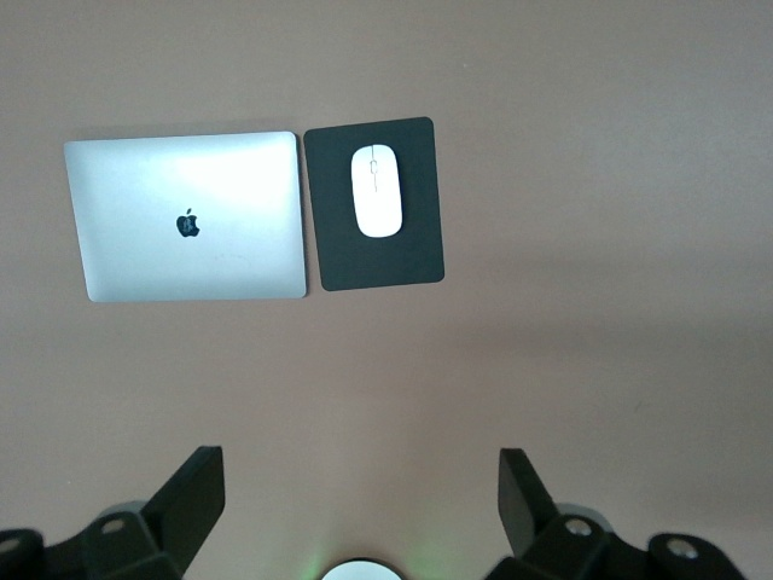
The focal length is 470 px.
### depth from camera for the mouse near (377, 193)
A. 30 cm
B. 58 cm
B

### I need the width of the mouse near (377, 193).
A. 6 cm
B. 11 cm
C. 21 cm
A

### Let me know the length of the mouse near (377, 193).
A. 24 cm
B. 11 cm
B

